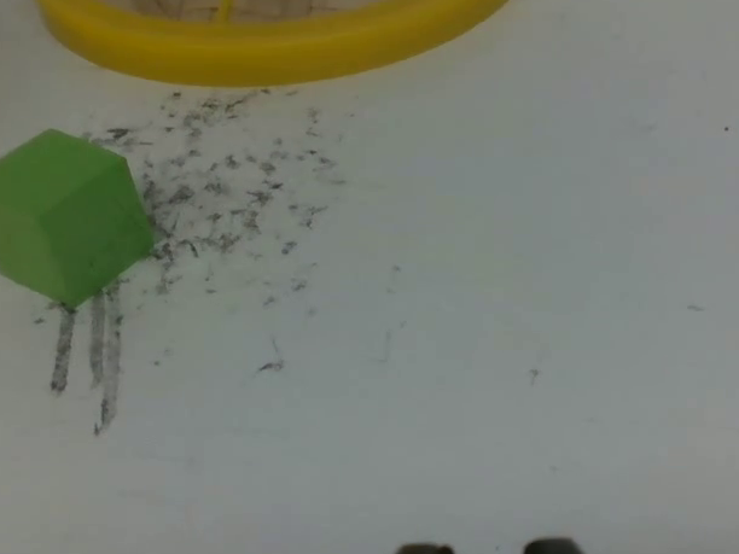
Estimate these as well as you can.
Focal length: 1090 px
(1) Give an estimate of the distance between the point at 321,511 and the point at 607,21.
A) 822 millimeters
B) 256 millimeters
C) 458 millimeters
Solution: B
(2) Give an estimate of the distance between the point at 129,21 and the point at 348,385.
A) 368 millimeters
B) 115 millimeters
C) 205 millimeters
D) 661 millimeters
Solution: C
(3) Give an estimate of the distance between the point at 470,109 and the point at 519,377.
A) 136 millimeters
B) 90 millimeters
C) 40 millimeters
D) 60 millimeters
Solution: A
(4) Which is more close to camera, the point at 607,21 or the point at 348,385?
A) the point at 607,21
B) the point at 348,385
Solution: B
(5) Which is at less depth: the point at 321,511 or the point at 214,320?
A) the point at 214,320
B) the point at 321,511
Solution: B
